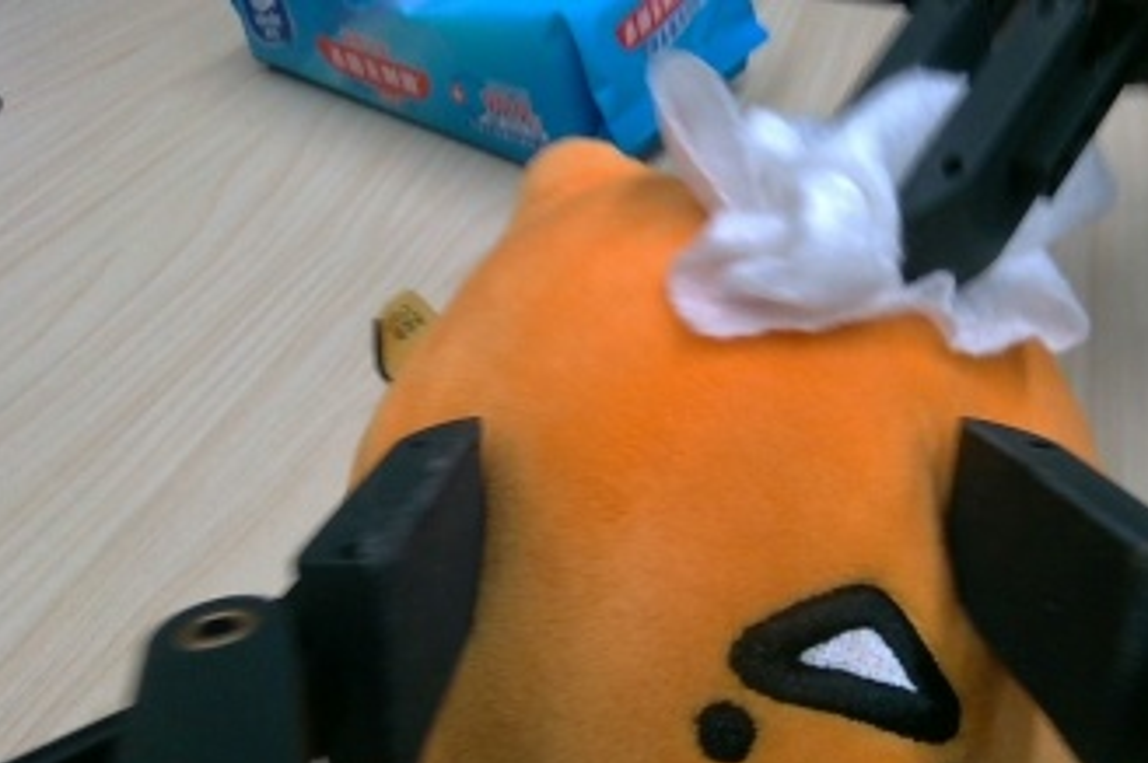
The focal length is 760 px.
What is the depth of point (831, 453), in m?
0.09
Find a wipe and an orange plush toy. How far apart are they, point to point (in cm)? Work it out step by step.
Wipe: at (792, 264), depth ≈ 9.9 cm
Orange plush toy: at (729, 680), depth ≈ 7.8 cm
Gap in the image plane ≈ 4.8 cm
Depth gap = 9.9 − 7.8 = 2.1 cm
Distance = √(gap in the image plane² + depth gap²) = √(4.8² + 2.1²) = 5.2 cm
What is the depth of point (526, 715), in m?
0.08
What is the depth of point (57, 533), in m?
0.19
